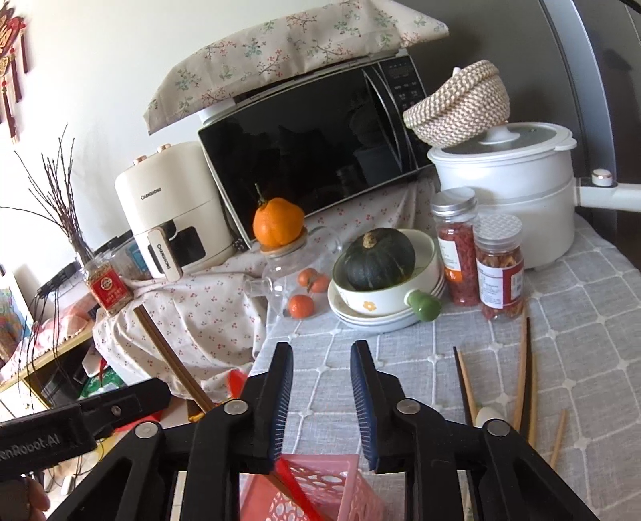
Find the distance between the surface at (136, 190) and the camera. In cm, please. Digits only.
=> 53.5
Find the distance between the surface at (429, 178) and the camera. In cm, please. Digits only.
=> 62.8
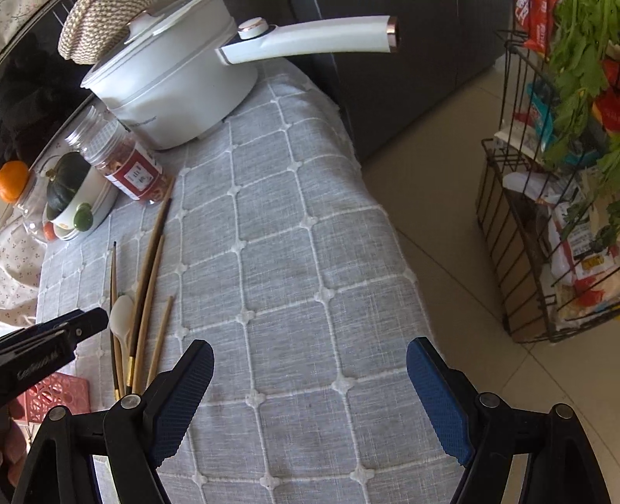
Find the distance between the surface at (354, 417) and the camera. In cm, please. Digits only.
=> 17.9
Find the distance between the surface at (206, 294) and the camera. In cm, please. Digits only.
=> 26.0
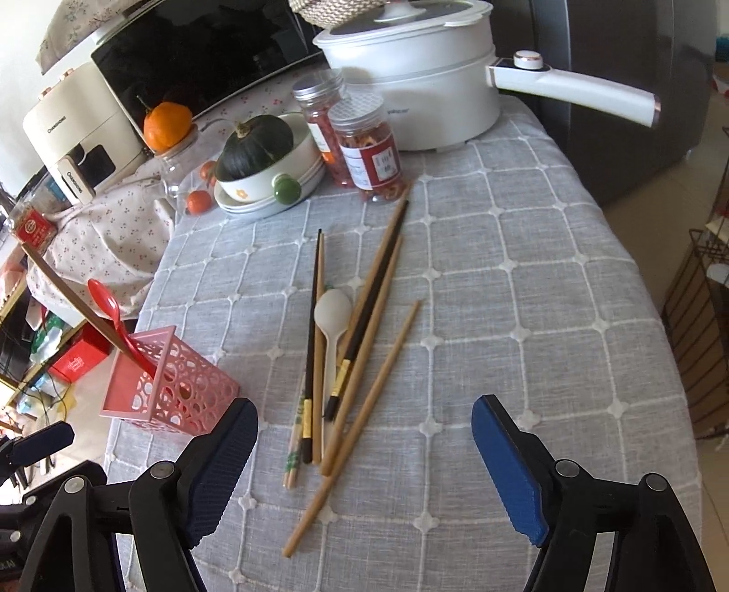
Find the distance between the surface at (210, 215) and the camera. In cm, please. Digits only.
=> 48.1
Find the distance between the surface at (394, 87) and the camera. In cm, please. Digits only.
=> 32.1
